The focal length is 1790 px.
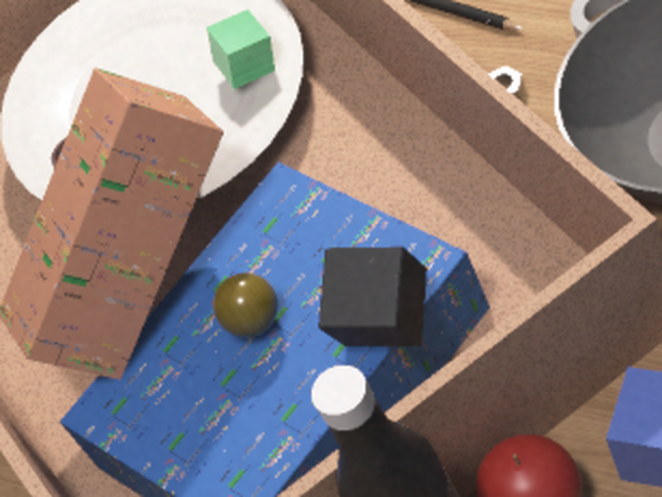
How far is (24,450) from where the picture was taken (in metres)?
1.159

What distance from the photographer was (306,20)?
4.715ft

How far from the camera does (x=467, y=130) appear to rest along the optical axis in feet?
4.228

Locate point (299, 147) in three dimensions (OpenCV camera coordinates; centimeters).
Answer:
(-2.4, -7.6, 136.1)

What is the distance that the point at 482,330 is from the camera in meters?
1.216

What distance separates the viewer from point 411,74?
1323mm

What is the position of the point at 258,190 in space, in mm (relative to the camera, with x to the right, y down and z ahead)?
(-50, -40, 1256)

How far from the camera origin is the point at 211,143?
1.156 meters

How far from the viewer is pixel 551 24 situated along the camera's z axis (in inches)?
53.54

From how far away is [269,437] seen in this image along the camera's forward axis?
1134 mm

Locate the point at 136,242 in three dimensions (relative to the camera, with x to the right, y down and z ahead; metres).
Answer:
(-0.126, -0.004, 1.161)

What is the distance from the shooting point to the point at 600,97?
50.10 inches
